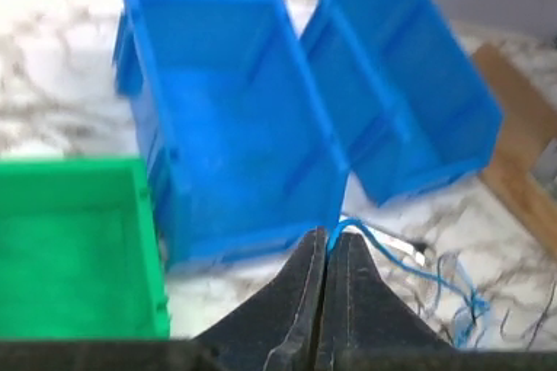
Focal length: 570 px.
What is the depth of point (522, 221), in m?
0.72
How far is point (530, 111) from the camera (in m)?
0.82
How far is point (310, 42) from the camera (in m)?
0.63
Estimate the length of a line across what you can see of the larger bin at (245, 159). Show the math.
Physical size ~ 16.5 cm
Edge pixels: (136, 136), (313, 85)
Apparent size = sqrt((313 - 136)**2 + (136 - 85)**2) = 184 px
